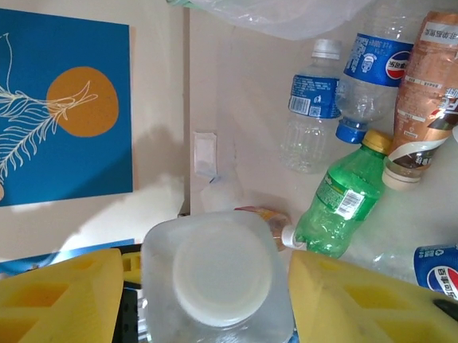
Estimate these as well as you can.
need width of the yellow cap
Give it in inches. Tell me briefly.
The width across the yellow cap works out to 1.0 inches.

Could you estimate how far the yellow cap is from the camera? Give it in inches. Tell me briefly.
From the viewpoint of this photo, the yellow cap is 12.6 inches away.

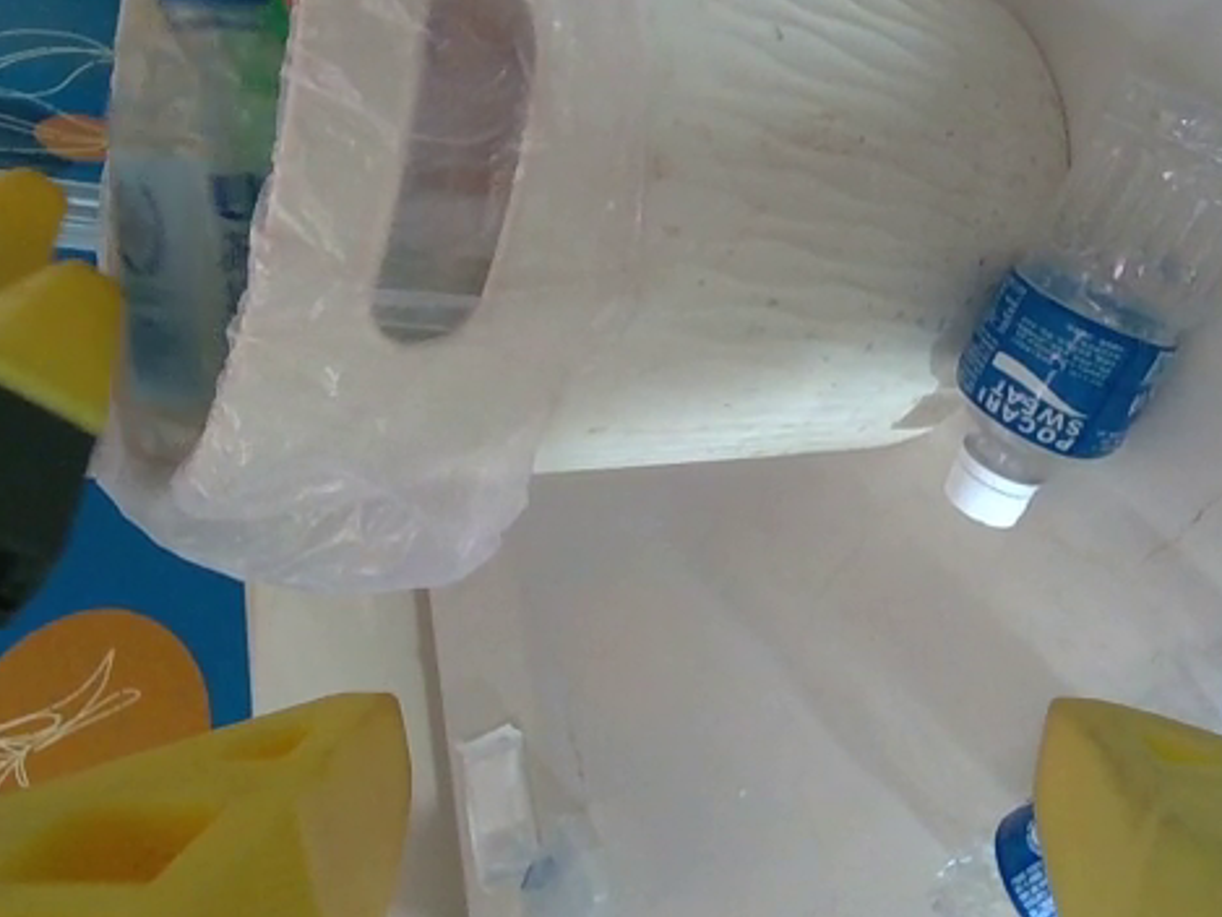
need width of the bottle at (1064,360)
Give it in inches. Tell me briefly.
The width across the bottle at (1064,360) works out to 2.3 inches.

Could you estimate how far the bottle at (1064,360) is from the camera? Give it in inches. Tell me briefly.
From the viewpoint of this photo, the bottle at (1064,360) is 13.1 inches away.

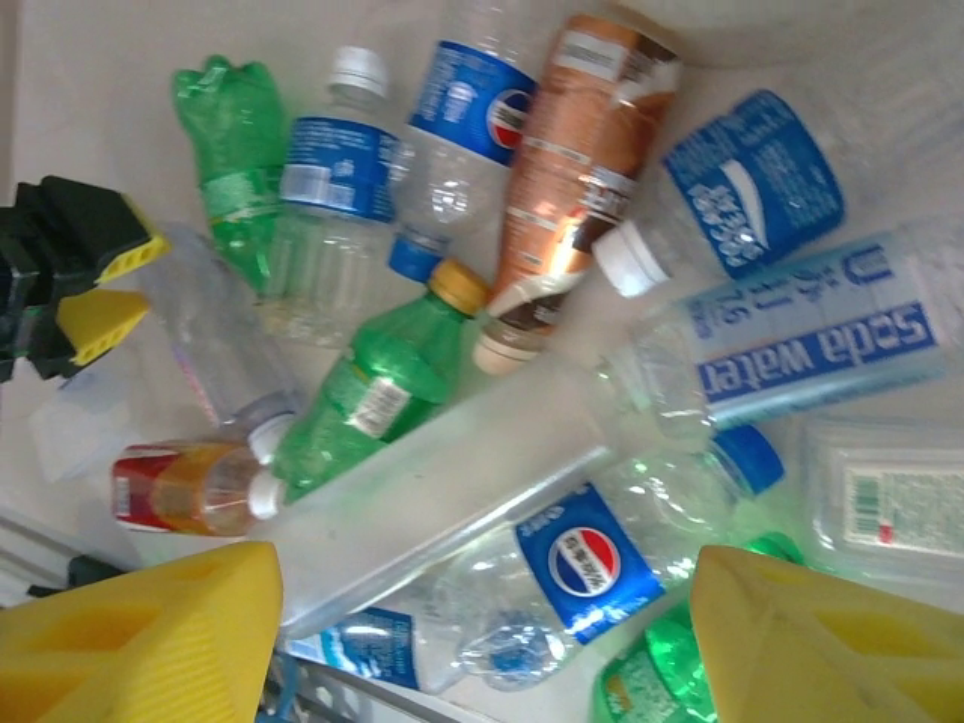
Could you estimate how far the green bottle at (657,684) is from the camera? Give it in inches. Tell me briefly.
From the viewpoint of this photo, the green bottle at (657,684) is 9.3 inches away.

